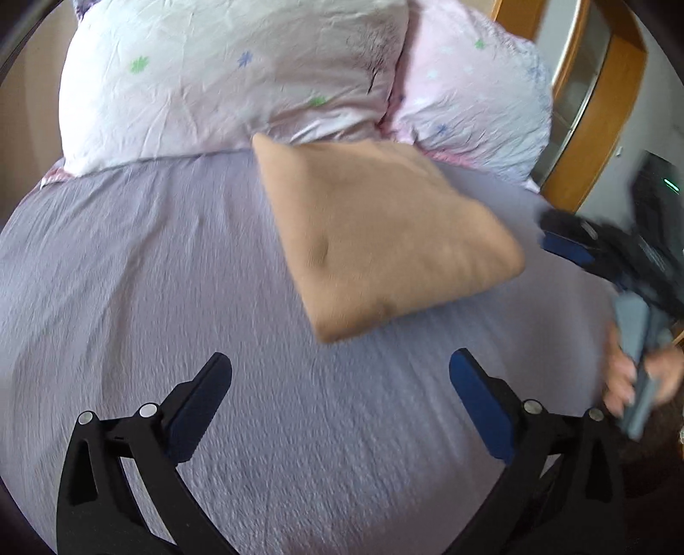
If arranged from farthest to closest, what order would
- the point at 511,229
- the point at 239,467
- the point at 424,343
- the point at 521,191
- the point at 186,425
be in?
the point at 521,191
the point at 511,229
the point at 424,343
the point at 239,467
the point at 186,425

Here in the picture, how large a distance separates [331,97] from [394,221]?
239 millimetres

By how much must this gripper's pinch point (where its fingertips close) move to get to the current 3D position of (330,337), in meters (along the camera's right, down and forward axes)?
(-0.005, -0.005, 0.019)

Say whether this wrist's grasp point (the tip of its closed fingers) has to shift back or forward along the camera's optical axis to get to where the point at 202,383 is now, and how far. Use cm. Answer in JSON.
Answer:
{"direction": "back", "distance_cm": 4.7}

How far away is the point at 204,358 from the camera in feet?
0.468

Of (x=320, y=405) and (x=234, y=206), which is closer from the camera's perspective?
(x=320, y=405)

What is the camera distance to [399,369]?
171 millimetres

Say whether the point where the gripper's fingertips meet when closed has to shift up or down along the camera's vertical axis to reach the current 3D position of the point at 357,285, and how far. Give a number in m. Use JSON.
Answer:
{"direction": "up", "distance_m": 0.035}

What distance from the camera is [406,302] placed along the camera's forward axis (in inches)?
6.54

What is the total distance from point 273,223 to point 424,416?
0.199 meters

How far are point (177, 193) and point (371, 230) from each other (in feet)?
0.703

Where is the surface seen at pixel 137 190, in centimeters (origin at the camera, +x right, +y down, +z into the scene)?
(-23.7, -11.1, 22.7)

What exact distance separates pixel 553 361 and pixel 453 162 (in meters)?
0.441

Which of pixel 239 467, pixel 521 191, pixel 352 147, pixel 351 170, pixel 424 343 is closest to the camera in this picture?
pixel 239 467

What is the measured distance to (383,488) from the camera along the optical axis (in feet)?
0.389

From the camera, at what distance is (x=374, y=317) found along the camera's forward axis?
0.515ft

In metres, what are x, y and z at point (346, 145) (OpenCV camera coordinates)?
(0.008, -0.171, 0.292)

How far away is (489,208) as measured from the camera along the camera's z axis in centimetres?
39.0

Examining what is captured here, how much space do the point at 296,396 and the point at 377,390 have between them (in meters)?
0.052

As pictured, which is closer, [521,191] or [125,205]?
[125,205]

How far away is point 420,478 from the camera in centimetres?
12.5

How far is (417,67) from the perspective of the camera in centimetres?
31.9

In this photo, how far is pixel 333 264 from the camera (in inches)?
6.57

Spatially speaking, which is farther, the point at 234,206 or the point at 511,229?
the point at 511,229

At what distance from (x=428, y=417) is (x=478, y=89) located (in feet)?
1.669

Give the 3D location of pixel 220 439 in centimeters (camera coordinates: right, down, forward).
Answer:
(-6.6, 8.6, 11.7)

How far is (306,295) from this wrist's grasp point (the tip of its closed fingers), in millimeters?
44
